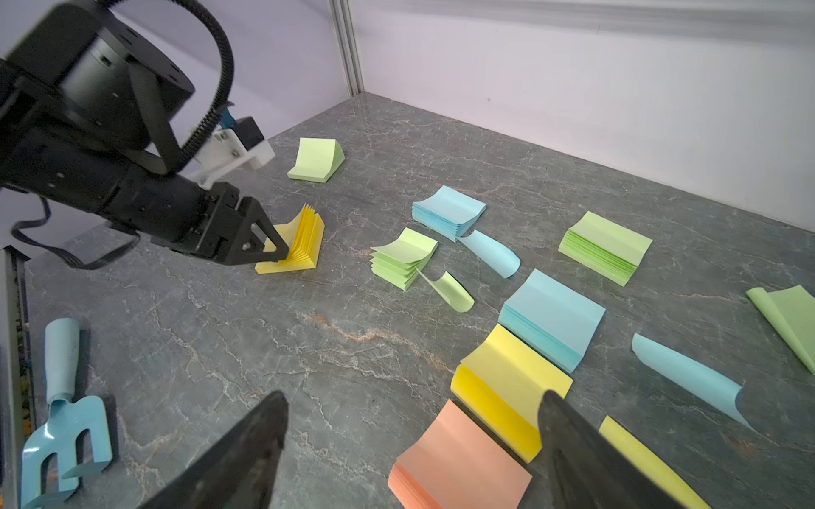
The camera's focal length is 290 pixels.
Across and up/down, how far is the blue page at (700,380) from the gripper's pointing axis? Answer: right: 0.251 m, down: 0.119 m
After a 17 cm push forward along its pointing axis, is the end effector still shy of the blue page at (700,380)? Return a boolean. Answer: false
